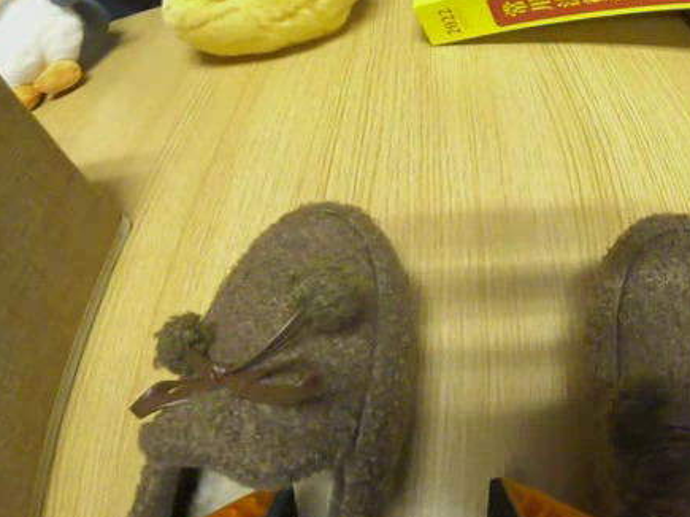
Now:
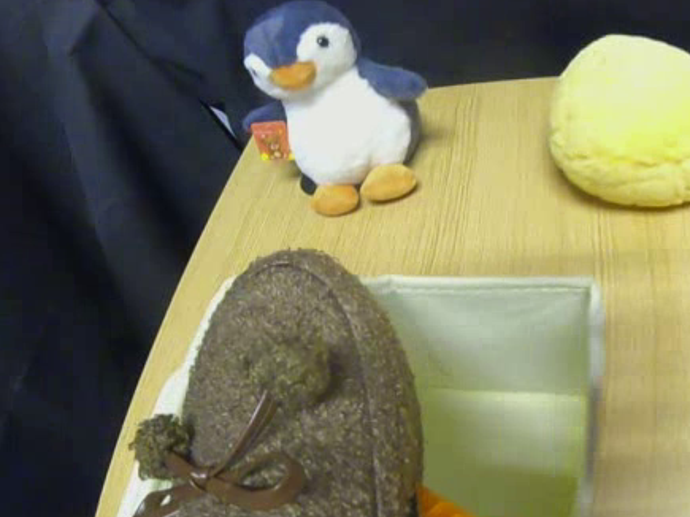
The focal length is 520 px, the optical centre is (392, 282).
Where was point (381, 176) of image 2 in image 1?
[50, 71]
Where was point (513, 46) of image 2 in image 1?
out of view
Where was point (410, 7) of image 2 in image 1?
out of view
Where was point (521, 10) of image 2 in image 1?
out of view
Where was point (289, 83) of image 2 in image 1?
out of view
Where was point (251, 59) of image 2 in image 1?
out of view
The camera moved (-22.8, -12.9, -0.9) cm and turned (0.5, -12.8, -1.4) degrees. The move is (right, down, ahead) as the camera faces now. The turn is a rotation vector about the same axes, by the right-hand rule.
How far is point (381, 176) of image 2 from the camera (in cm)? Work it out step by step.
Same point in image 1: (50, 71)
Lens distortion: too large to triangulate
Estimated depth ≈ 47.3 cm
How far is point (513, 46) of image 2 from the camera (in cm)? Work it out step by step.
Same point in image 1: out of view, so can't triangulate
Estimated depth ≈ 59.1 cm
